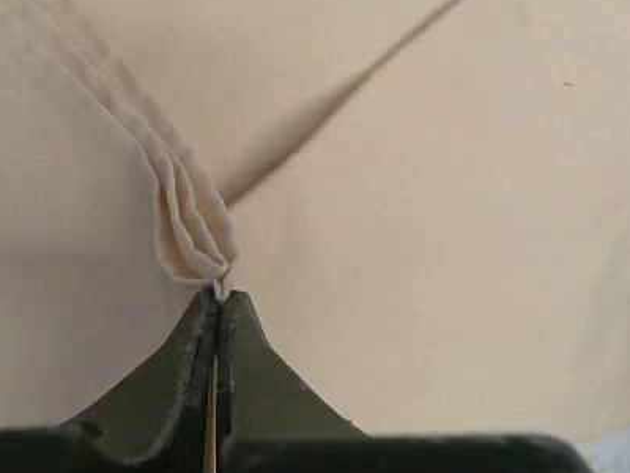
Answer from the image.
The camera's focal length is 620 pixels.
estimated depth of pixel (x=266, y=120) - 0.280 m.
pixel (x=578, y=290) distance from lens - 0.428 m.
pixel (x=290, y=62) camera range - 0.277 m.
pixel (x=503, y=125) depth from viewpoint - 0.357 m.
spatial distance pixel (x=627, y=413) to pixel (x=290, y=62) - 0.392 m.
pixel (x=627, y=413) camera depth - 0.495 m.
pixel (x=232, y=122) range from camera - 0.271 m.
